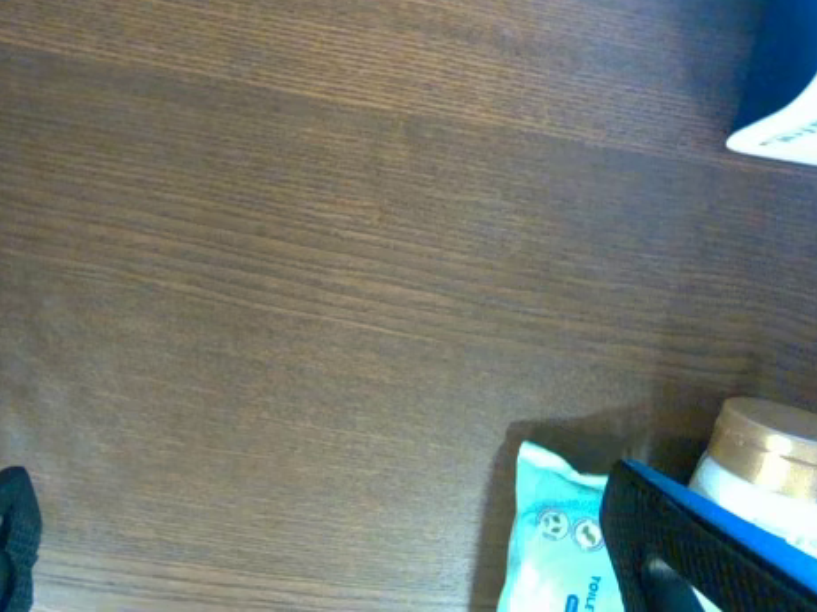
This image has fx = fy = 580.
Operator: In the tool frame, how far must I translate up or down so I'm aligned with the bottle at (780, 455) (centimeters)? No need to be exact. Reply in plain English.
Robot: The up/down move of the end effector in its own frame that lines it up with the bottle at (780, 455) is 9 centimeters down.
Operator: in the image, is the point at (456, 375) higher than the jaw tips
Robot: Yes.
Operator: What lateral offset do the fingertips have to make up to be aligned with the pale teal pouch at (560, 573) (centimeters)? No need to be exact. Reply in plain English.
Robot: For the fingers to line up with the pale teal pouch at (560, 573), the hand should shift 11 centimeters right.
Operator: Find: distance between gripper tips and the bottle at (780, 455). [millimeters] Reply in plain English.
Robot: The gap from the gripper tips to the bottle at (780, 455) is around 245 millimeters.
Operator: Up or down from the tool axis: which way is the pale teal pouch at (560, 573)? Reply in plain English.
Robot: In the gripper's own frame, pointing straight at the pale teal pouch at (560, 573) requires the gripper to move down.
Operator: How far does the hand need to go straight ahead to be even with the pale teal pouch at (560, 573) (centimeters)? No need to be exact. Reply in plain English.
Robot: Counting only the direction the gripper points, the pale teal pouch at (560, 573) is ahead of the jaw tips by 11 centimeters.
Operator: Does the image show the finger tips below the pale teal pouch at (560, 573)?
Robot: No.
